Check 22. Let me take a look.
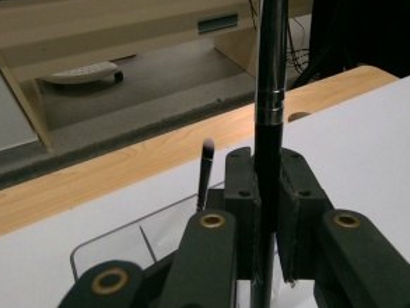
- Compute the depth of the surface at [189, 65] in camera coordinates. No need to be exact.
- roughly 2.0 m
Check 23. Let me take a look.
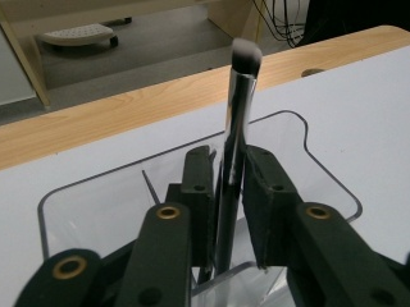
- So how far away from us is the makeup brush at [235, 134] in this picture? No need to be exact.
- roughly 0.1 m
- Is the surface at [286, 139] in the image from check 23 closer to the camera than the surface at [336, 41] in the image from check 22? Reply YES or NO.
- YES
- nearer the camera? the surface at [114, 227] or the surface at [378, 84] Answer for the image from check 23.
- the surface at [114, 227]
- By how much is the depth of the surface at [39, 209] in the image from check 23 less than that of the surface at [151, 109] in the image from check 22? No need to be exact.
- 1.5 m
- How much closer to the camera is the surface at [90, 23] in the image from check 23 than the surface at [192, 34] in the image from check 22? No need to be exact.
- 0.3 m
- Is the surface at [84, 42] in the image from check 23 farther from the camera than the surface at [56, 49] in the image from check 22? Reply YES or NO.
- YES
